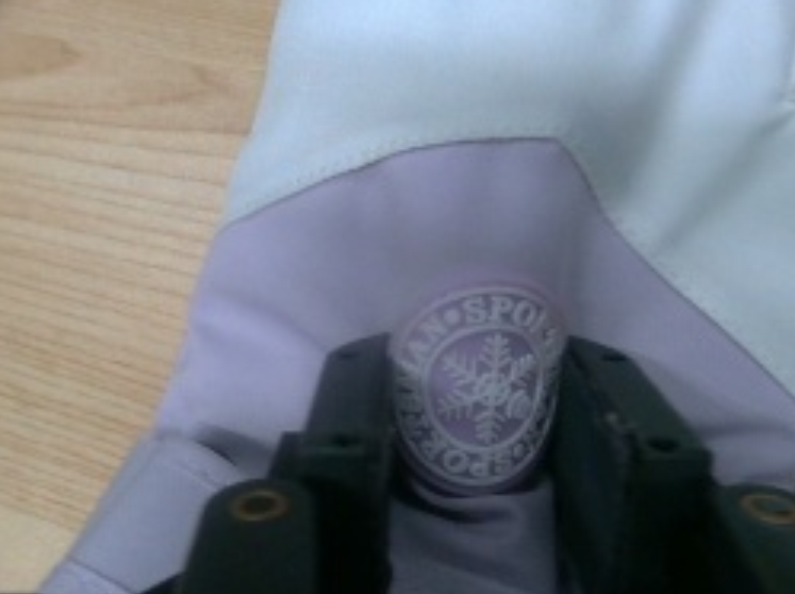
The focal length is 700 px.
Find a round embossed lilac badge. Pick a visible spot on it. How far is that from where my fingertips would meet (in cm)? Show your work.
Where the fingertips would meet: pixel (459, 407), depth ≈ 11.2 cm
Round embossed lilac badge: pixel (477, 349), depth ≈ 8.3 cm
Forward = object depth − fingertip depth = 8.3 − 11.2 = -2.9 cm
Right of the fingertips ≈ 0.0 cm
Down from the fingertips ≈ -0.9 cm
Total distance = √(forward² + right² + down²) = √((-2.9)² + 0.0² + (-0.9)²) = 3.0 cm
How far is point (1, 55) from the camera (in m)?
0.15
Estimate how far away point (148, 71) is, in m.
0.15
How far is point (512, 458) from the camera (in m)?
0.09
